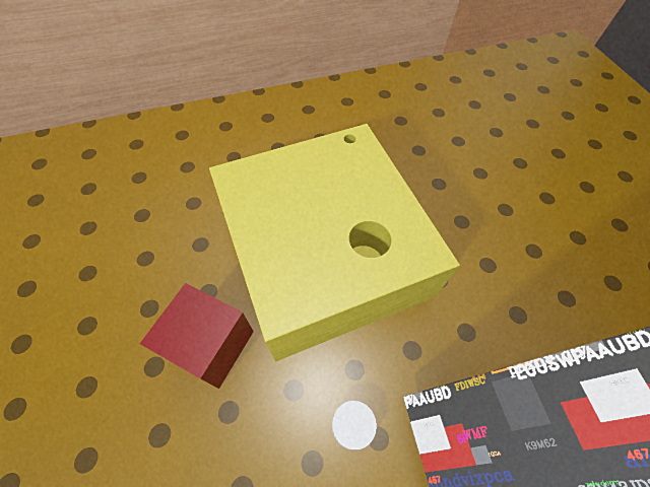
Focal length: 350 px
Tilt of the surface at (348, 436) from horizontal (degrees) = 0
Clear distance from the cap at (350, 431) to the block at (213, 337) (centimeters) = 8.0
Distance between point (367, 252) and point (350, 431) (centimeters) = 12.8
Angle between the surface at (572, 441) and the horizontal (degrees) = 45
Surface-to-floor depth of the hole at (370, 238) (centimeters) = 3.6
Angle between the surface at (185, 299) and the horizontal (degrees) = 0
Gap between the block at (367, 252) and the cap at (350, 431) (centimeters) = 4.5
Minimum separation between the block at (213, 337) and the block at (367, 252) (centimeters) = 0.8
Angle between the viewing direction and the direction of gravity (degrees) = 30
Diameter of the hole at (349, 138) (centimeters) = 1.0
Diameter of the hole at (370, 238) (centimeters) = 3.0
